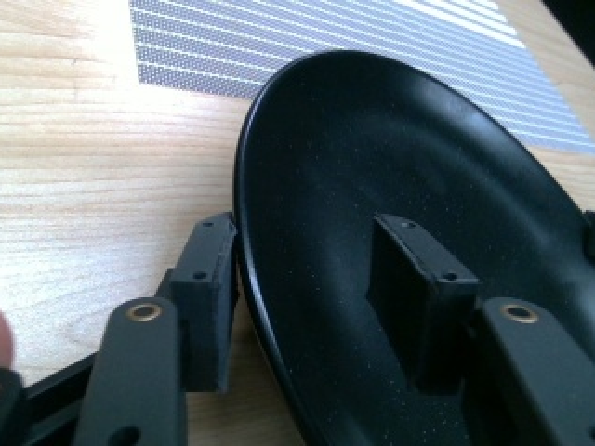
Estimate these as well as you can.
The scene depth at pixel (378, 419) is 0.116 m.
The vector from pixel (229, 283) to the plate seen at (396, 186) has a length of 0.135 m.
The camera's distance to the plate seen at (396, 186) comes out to 0.202 m.
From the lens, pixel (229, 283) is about 0.087 m away.
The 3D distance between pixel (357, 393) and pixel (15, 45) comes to 0.183 m.
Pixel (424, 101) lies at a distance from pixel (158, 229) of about 0.150 m.
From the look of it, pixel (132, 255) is 0.139 m from the camera.
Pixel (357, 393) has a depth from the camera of 0.121 m.
